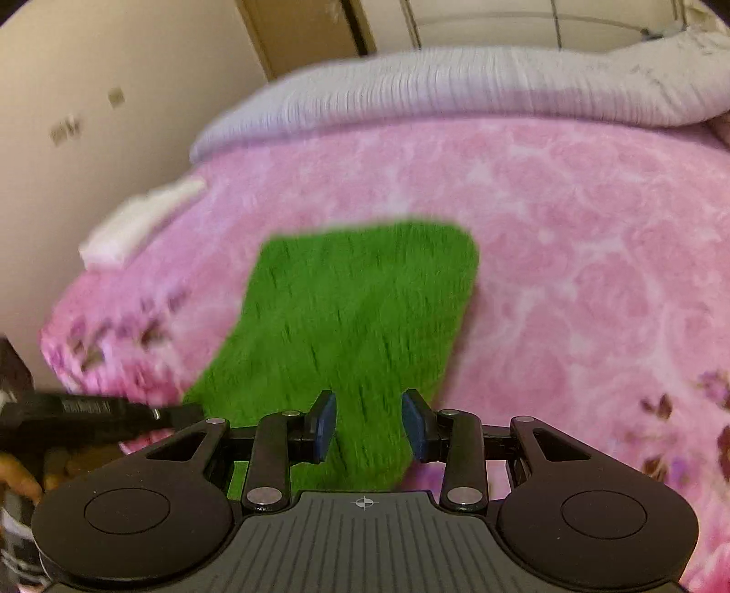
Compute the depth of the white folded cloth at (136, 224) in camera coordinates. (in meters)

0.610 m

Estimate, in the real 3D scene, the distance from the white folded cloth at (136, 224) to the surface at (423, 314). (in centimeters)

68.2 cm

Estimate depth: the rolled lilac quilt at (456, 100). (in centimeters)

62.0 cm

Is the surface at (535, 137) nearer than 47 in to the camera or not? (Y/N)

Y

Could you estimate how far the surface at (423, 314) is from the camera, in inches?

9.7 in

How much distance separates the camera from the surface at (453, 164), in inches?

19.7 in

